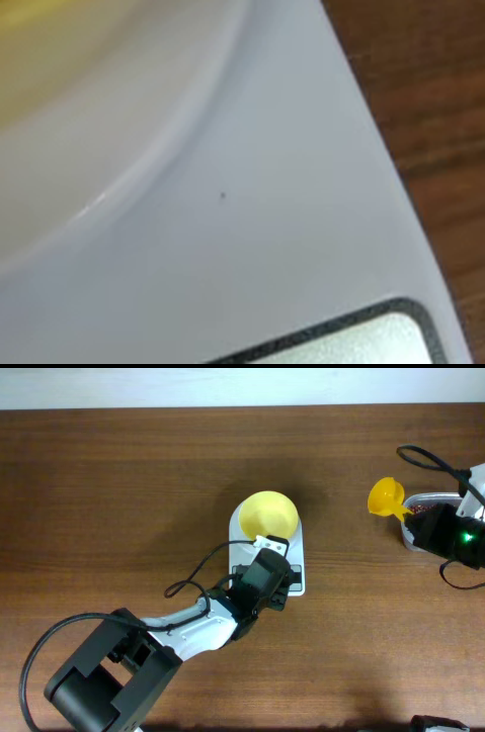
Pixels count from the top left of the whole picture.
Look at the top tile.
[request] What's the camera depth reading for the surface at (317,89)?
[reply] 123 mm or so.
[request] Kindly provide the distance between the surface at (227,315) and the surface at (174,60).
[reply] About 35 mm apart.
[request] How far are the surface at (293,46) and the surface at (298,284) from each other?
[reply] Roughly 37 mm.
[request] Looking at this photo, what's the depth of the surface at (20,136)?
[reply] That's 93 mm.
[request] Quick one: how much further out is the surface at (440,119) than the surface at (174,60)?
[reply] 52 mm.
